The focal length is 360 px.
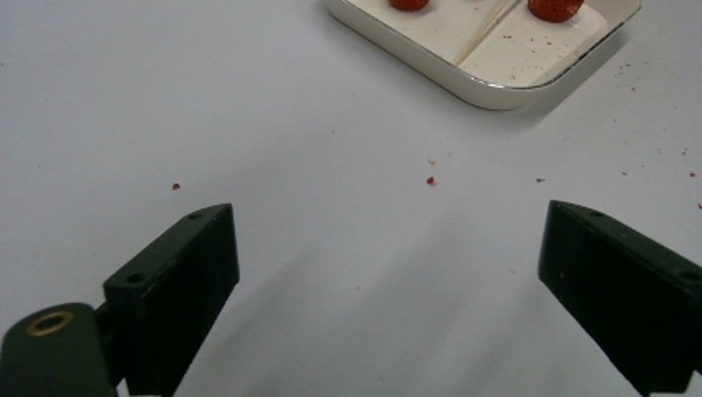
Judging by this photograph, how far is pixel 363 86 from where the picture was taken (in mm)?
180

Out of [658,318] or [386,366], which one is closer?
[658,318]

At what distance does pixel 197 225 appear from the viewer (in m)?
0.078

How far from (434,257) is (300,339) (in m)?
0.054

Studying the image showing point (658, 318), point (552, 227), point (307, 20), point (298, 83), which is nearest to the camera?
point (658, 318)

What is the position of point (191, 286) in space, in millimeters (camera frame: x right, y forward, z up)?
(-32, 72, -18)

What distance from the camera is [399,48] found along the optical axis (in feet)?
0.597

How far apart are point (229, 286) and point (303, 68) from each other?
5.18 inches

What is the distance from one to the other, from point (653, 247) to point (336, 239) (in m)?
0.090

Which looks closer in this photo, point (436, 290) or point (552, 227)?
point (552, 227)

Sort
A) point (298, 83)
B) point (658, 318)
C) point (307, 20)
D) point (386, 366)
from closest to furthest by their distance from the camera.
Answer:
point (658, 318) → point (386, 366) → point (298, 83) → point (307, 20)

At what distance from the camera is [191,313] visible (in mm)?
72

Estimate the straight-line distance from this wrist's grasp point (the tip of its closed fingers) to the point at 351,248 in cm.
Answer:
2.1

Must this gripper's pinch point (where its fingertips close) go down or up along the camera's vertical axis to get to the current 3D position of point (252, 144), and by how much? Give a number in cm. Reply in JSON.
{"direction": "up", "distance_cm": 3.1}

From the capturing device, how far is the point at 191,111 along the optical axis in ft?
0.541

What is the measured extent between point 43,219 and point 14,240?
1.1 cm

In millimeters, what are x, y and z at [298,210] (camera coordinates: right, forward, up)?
(-20, 137, -5)

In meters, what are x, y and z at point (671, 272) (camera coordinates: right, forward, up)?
(0.055, 0.061, -0.013)

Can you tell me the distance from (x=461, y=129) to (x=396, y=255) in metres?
0.072

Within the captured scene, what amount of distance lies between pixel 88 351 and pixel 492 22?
239 millimetres

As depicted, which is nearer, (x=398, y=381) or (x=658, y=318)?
(x=658, y=318)

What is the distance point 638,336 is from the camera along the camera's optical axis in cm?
6.6

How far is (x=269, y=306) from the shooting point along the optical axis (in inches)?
4.60

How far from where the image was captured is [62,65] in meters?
0.179

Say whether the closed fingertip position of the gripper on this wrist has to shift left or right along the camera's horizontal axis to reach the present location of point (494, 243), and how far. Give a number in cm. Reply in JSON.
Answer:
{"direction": "right", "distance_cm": 4.3}

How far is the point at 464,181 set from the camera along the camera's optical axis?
0.149 meters

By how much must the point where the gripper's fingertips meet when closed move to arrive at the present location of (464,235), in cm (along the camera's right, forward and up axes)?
(3.3, 2.1, -0.6)
